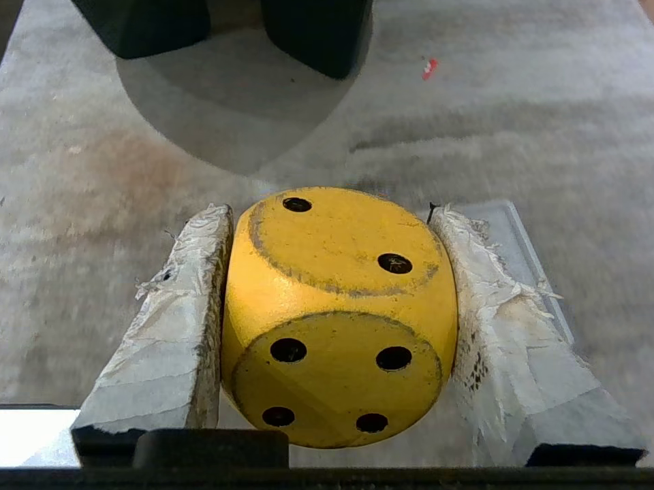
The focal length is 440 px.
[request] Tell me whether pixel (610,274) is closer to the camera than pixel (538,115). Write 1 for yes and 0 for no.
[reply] 1
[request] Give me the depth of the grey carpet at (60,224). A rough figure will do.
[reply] approx. 0.79 m
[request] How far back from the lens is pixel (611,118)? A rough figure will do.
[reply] approx. 0.90 m
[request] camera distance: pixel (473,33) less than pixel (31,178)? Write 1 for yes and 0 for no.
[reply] 0
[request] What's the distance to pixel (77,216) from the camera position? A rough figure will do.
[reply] approx. 0.80 m
